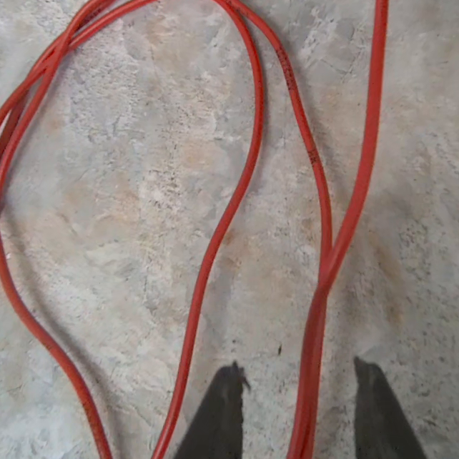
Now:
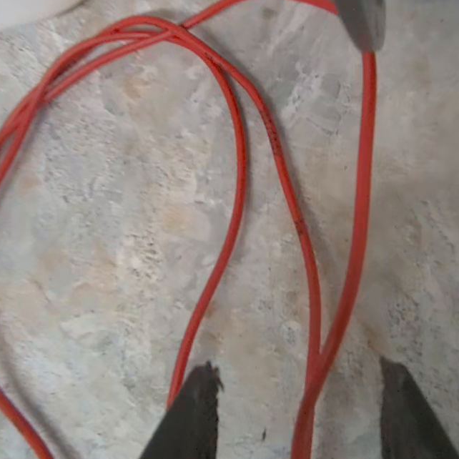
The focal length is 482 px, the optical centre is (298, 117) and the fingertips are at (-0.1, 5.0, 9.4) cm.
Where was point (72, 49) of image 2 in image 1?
out of view
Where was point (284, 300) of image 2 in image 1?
[300, 227]
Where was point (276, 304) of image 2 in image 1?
[292, 230]
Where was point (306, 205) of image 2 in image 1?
[321, 140]
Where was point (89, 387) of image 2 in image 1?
[112, 309]
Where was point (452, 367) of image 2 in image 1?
out of view
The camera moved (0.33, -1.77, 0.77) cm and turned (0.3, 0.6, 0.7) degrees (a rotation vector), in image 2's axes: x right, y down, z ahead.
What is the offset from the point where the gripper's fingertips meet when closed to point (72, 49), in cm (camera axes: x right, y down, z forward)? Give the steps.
In image 1: out of view, so can't triangulate
Depth ≈ 17.8 cm
Right of the camera = (x - centre x) · depth / focal length = (72 - 298) · 17.8 / 482 = -8.3 cm
Down from the camera = (y - centre y) · depth / focal length = (49 - 117) · 17.8 / 482 = -2.5 cm
From the fingertips = (right, down, depth) - fingertips = (-8.3, -2.5, 17.8) - (-0.1, 5.0, 9.4) = (-8.2, -7.5, 8.4) cm
Would the fingertips close on that exact spot? no
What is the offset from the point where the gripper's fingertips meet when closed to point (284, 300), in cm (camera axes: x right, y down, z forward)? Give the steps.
In image 1: (300, 227)
Lens distortion: small
With the camera's turn undone = (300, 227) rotated by (-0.3, -0.6, -0.7) degrees = (296, 230)
Parallax in y = 230 - 300 = -70 px
Pixels from centre = 230 - 117 = 113 px
Depth = (focal length · move down - pixels from centre · move ahead) / parallax = (482 · (-1.77) - 113 · 0.77) / (-70) = (-853.14 - 87.01) / (-70) = -940.15 / (-70) = 13.4 cm
Right of the camera ≈ -0.4 cm
Down from the camera ≈ 4.7 cm
From the fingertips = (right, down, depth) - fingertips = (-0.4, 4.7, 13.4) - (-0.1, 5.0, 9.4) = (-0.3, -0.3, 4.0) cm
Would the fingertips close on that exact spot? no
